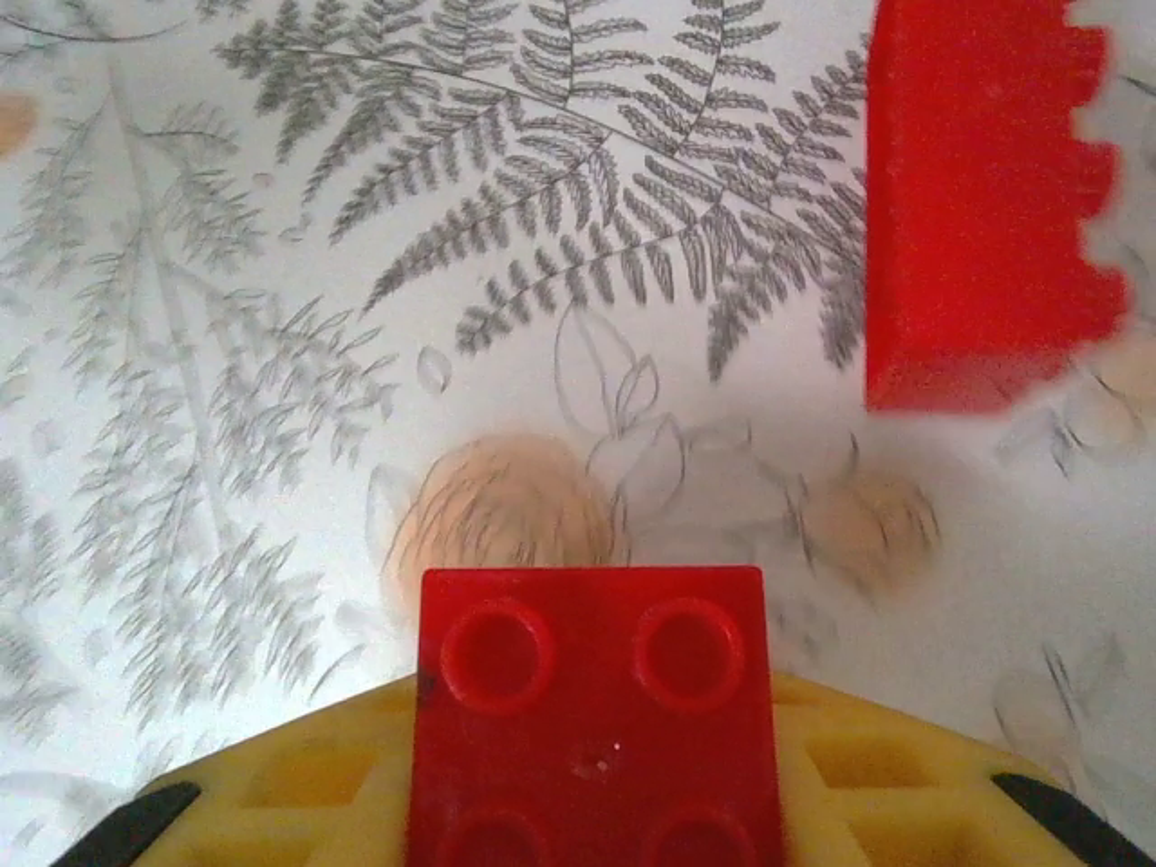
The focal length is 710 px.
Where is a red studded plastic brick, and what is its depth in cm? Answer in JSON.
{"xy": [596, 732], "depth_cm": 6.3}
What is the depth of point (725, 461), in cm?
11.2
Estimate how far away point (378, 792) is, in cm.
6.2
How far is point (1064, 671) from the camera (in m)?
0.094
